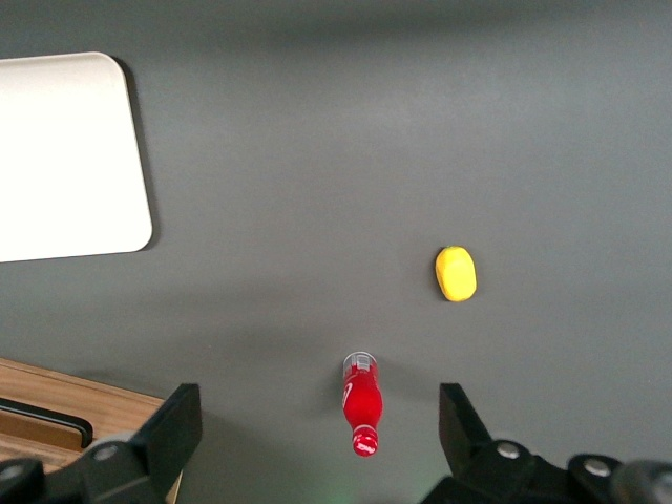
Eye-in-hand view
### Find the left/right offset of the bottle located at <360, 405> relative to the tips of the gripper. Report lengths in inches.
right 1.3 in

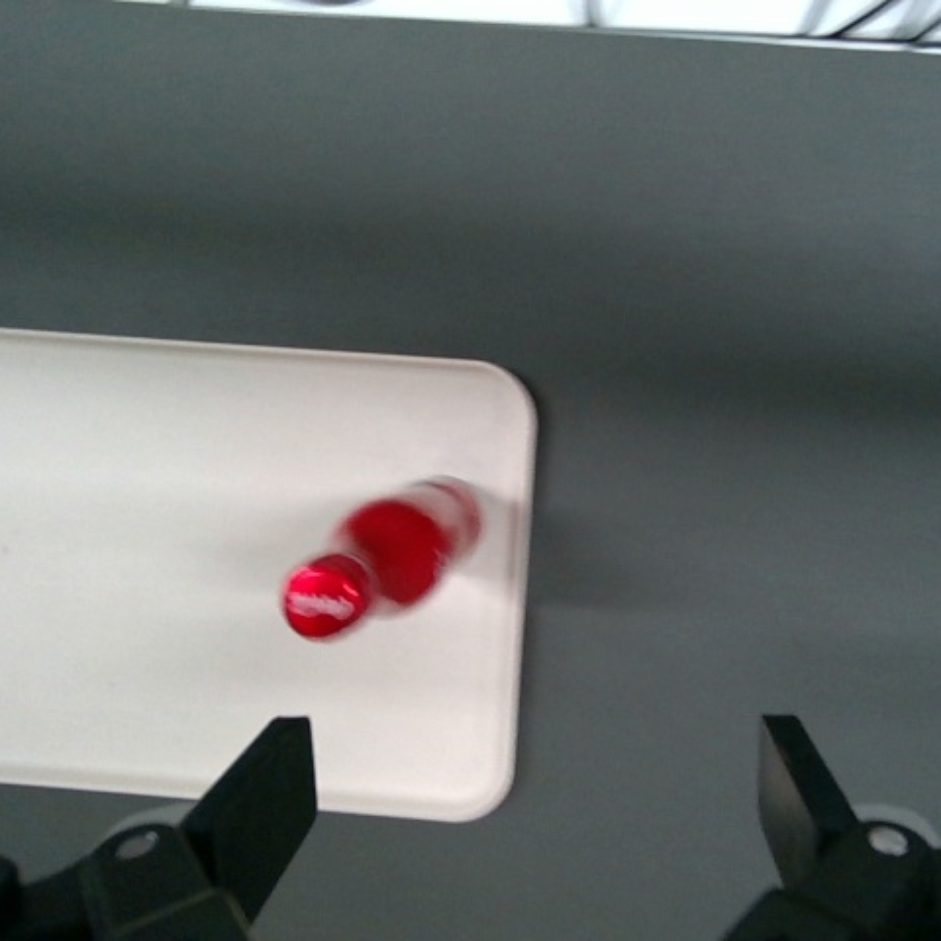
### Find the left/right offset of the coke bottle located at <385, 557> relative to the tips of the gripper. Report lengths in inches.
left 2.5 in

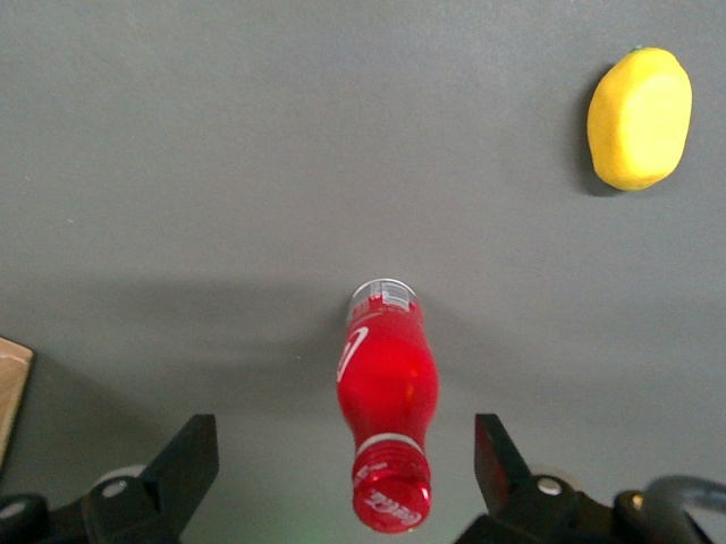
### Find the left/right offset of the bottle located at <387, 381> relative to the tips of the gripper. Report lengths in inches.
right 0.7 in

